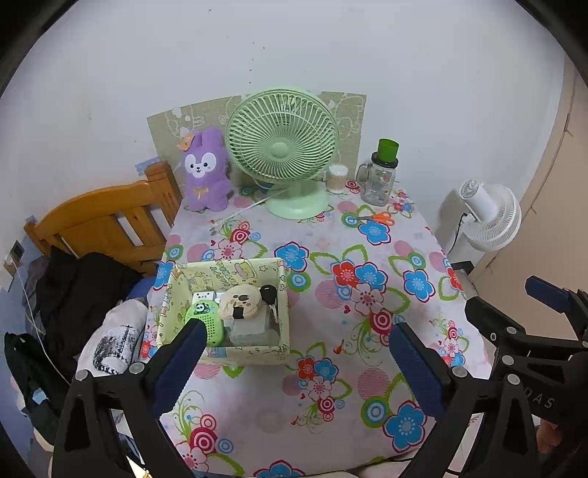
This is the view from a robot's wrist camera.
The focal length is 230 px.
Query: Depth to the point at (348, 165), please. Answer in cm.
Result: 65 centimetres.
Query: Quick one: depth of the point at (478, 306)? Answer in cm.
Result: 11 centimetres.
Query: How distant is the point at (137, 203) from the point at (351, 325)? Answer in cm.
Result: 71 centimetres.
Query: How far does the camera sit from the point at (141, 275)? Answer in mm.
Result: 834 millimetres.
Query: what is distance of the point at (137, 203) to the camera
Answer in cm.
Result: 58 centimetres.
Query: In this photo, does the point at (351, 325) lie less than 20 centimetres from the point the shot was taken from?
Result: No.
